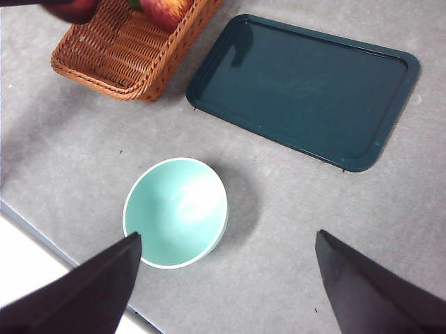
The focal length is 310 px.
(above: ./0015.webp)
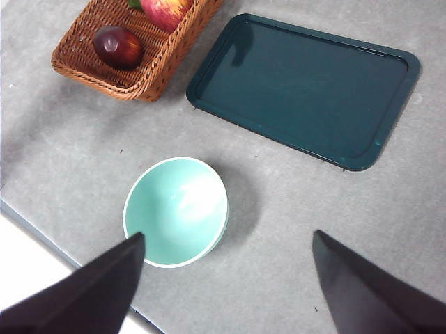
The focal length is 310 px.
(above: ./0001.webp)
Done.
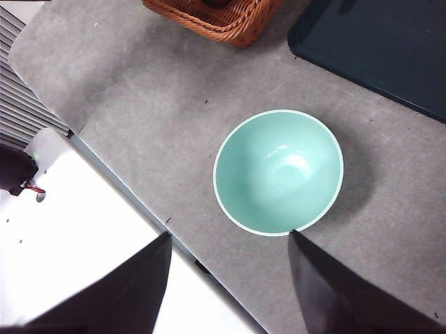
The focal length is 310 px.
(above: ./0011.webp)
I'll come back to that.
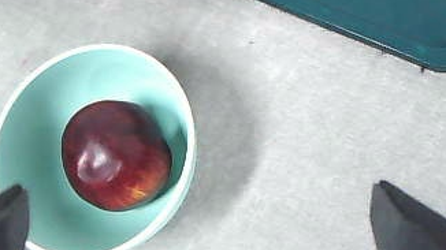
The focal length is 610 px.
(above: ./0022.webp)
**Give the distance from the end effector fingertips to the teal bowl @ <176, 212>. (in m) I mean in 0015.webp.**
Approx. 0.278 meters.

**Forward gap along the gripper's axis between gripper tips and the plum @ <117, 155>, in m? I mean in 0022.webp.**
Approx. 0.182 meters.

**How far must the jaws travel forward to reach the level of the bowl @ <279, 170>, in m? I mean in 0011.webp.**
Approx. 0.207 meters.

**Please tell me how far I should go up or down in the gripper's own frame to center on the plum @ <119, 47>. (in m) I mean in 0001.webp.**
Up 0.067 meters.

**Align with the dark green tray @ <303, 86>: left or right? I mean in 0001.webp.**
Right.

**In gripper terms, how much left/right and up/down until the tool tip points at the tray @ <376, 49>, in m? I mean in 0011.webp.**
Right 0.157 meters and up 0.067 meters.

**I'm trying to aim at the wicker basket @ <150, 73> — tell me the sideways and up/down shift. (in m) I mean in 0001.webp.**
Left 0.101 meters and up 0.037 meters.

